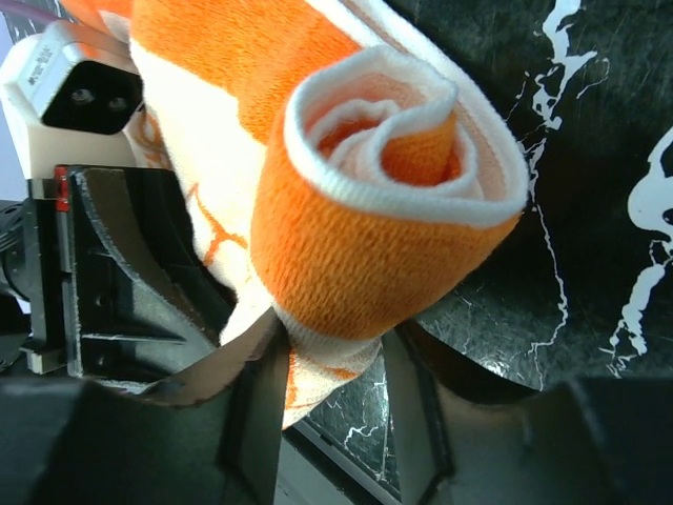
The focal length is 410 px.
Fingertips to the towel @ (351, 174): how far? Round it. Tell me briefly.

7 cm in a straight line.

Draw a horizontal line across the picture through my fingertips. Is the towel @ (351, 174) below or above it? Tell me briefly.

In the picture, the towel @ (351, 174) is above the fingertips.

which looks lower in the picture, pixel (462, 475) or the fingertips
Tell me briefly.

In the picture, pixel (462, 475) appears lower than the fingertips.

